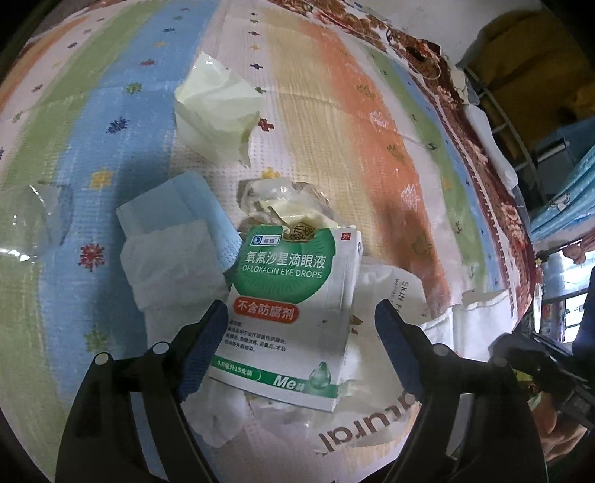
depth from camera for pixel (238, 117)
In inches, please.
Close to 5.1in.
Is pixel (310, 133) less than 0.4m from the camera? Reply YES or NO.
YES.
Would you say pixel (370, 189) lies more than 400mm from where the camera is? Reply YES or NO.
NO.
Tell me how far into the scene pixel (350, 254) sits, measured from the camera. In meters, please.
Close to 0.119m.
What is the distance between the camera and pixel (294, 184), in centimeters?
Depth: 16.1cm.
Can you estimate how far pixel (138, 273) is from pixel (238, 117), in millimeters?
Just about 117mm.
